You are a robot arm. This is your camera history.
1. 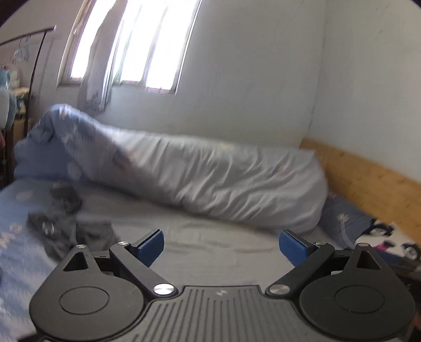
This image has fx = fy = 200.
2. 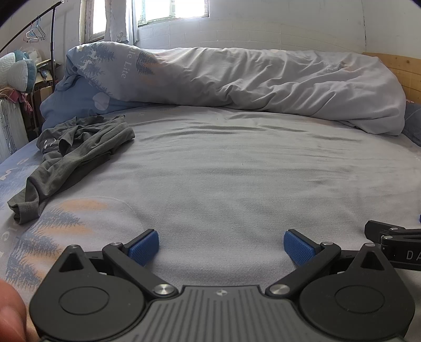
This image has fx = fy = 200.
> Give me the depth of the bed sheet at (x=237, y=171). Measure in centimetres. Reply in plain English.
Measured from the camera, the bed sheet at (x=237, y=171) is 23.7 cm away.
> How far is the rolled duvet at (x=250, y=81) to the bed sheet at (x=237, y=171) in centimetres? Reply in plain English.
The actual distance between the rolled duvet at (x=250, y=81) and the bed sheet at (x=237, y=171) is close to 45.5 cm.
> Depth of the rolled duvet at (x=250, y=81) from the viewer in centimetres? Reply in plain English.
The distance between the lens and the rolled duvet at (x=250, y=81) is 56.1 cm.
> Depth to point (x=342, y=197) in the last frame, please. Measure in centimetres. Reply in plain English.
Relative to the camera, point (x=342, y=197) in the last frame sits at a depth of 19.0 cm.
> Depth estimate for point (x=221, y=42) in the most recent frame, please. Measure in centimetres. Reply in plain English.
Point (x=221, y=42) in the most recent frame has a depth from the camera of 96.3 cm.
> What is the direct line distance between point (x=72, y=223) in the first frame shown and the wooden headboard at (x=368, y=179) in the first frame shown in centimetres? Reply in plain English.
The real-world distance between point (x=72, y=223) in the first frame shown and the wooden headboard at (x=368, y=179) in the first frame shown is approximately 141.0 cm.
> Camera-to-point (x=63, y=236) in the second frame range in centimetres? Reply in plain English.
Point (x=63, y=236) in the second frame lies at roughly 13.9 cm from the camera.
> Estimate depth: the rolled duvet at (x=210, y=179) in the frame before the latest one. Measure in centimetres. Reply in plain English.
The distance between the lens and the rolled duvet at (x=210, y=179) in the frame before the latest one is 87.9 cm.
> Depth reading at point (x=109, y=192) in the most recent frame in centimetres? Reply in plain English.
Point (x=109, y=192) in the most recent frame lies at roughly 20.7 cm from the camera.
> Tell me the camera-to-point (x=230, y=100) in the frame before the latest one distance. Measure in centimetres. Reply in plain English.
Point (x=230, y=100) in the frame before the latest one has a depth from the camera of 129.7 cm.
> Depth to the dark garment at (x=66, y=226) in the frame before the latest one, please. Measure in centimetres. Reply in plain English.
The dark garment at (x=66, y=226) in the frame before the latest one appears at a camera distance of 42.7 cm.
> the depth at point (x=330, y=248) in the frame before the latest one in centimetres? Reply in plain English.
Point (x=330, y=248) in the frame before the latest one lies at roughly 8.6 cm from the camera.
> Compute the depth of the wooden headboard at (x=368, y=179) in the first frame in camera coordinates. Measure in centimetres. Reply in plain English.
The estimated depth of the wooden headboard at (x=368, y=179) in the first frame from the camera is 93.4 cm.
